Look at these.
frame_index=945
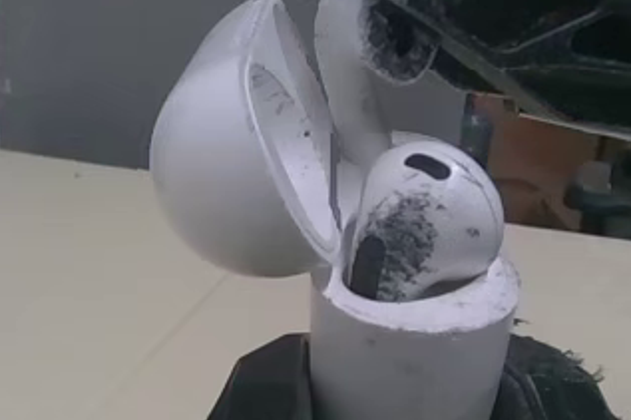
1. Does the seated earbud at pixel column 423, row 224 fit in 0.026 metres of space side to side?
Yep.
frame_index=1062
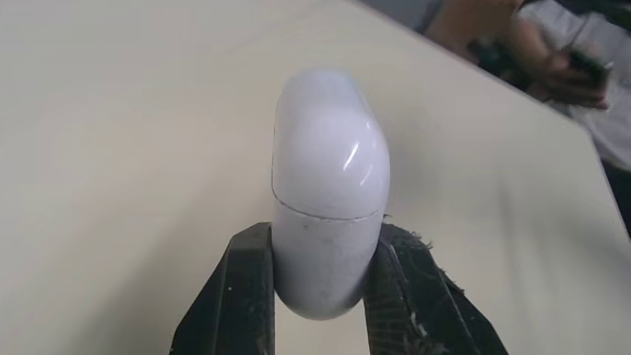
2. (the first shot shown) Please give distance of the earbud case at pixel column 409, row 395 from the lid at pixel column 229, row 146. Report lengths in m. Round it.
0.03 metres.
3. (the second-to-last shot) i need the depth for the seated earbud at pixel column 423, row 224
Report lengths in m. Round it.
0.07 metres.
